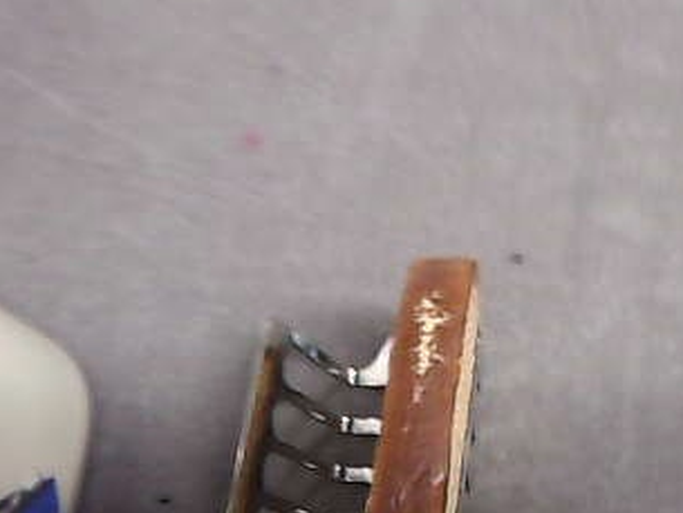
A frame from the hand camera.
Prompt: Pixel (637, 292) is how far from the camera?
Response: The depth is 0.380 m.

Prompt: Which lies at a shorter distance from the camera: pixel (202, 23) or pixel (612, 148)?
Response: Pixel (612, 148) is closest.

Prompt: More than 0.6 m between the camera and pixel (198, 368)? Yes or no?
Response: no

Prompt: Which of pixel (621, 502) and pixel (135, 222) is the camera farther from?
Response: Pixel (135, 222) is deeper.

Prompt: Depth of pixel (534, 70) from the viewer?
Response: 0.431 m.

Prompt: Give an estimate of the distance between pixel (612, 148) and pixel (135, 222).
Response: That's roughly 0.207 m.

